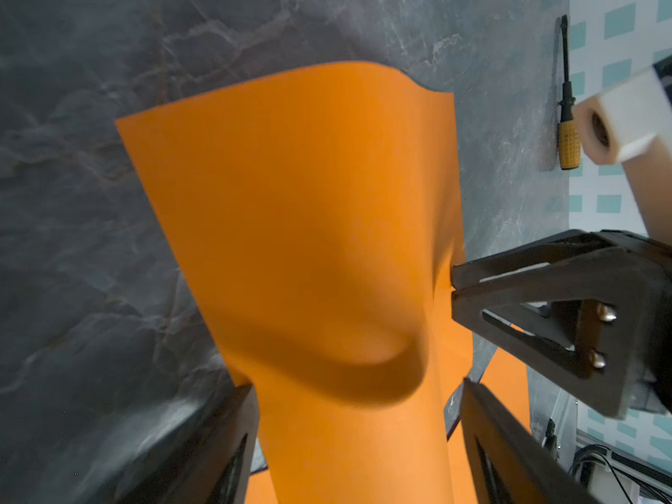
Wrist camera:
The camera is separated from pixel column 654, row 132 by 0.111 metres.
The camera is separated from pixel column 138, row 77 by 0.074 metres.
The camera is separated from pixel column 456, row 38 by 0.165 metres.
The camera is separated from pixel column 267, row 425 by 0.106 metres.
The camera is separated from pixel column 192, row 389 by 0.090 metres.
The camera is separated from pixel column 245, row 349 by 0.098 metres.
